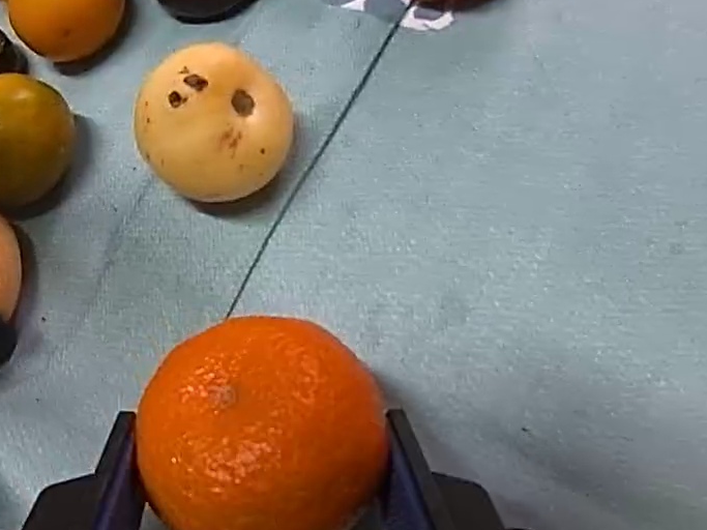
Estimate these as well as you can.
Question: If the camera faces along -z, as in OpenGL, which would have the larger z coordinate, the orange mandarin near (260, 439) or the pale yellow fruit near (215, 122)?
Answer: The orange mandarin

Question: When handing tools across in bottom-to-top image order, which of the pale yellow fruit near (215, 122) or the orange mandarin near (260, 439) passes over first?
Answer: The orange mandarin

